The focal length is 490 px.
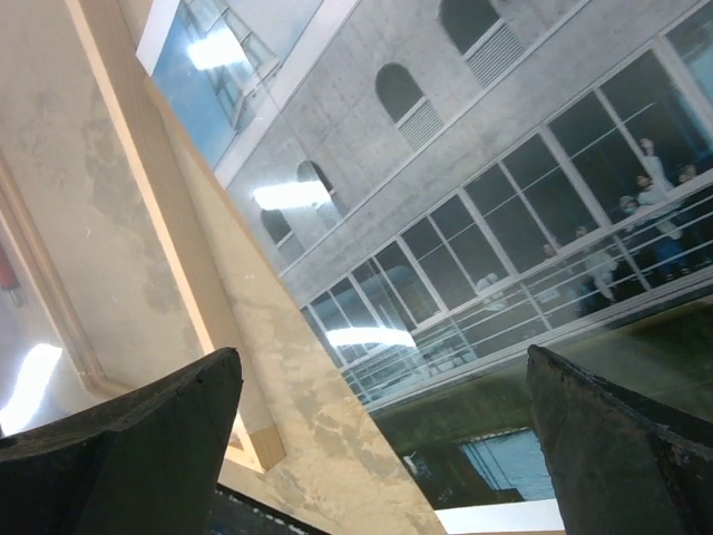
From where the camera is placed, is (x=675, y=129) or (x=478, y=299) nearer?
(x=675, y=129)

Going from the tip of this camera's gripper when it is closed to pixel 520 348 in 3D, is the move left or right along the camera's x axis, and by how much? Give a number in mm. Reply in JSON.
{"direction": "right", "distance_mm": 53}

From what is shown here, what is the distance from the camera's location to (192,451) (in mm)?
111

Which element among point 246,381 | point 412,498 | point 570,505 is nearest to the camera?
point 570,505

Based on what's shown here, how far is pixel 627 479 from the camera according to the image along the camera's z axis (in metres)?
0.081

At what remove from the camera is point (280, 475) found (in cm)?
35.8

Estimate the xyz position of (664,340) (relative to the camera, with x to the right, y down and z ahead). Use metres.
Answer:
(0.094, 0.022, 0.140)

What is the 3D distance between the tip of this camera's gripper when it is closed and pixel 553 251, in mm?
66

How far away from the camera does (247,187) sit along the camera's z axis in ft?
0.802

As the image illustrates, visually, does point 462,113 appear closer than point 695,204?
No

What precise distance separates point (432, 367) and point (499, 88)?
117 millimetres

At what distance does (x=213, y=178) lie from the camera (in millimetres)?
261

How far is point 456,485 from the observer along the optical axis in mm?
226

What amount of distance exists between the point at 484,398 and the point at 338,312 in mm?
80

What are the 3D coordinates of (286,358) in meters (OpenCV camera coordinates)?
(-0.041, 0.054, 0.291)

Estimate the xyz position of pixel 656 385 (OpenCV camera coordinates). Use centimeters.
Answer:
(9.6, 3.7, 14.7)

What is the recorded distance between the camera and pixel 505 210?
160 mm

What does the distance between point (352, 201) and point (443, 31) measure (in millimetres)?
76

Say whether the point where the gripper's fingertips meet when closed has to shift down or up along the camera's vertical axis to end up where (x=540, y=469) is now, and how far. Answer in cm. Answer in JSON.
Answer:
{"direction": "down", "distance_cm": 5.3}

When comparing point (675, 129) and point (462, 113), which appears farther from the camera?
point (462, 113)

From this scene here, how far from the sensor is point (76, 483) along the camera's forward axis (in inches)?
2.80

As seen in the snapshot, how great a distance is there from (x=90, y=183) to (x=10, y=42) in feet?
0.393

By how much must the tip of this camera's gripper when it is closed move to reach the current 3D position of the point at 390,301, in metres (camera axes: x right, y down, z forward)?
(0.007, -0.013, 0.063)

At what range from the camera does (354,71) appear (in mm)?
179

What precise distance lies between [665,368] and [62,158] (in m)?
0.432

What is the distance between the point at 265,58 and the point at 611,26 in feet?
0.444

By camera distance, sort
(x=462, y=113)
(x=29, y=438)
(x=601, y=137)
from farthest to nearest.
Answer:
(x=462, y=113) → (x=601, y=137) → (x=29, y=438)
